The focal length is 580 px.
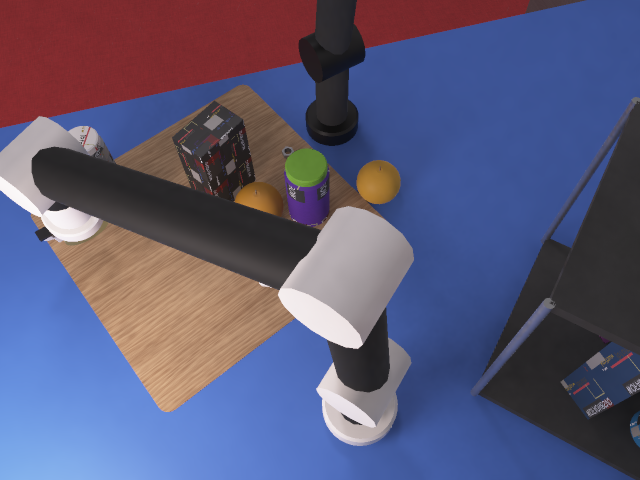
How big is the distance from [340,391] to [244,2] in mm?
2048

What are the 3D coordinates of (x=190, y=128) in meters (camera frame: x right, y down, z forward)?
(-0.193, -0.167, 0.873)

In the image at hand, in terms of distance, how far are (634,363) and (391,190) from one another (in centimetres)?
43.5

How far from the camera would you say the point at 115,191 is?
1.892 ft

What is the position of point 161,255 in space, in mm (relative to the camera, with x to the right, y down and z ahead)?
(-259, 25, 955)

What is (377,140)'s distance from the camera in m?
1.059

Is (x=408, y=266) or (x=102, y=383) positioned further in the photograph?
(x=102, y=383)

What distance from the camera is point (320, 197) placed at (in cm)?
90.0

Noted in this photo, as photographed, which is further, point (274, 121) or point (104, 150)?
point (274, 121)

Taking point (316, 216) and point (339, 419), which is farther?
point (316, 216)

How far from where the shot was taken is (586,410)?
0.795 meters

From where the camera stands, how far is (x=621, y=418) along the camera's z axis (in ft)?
2.636

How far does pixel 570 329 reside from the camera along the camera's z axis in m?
0.866

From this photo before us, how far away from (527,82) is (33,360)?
0.986 meters

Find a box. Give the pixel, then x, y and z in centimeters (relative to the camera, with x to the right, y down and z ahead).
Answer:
(216, 152), at (-15.4, -13.1, 87.2)

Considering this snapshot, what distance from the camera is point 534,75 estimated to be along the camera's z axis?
3.694 ft

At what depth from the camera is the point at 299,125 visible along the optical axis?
1.079 metres

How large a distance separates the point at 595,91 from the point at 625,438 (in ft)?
2.101
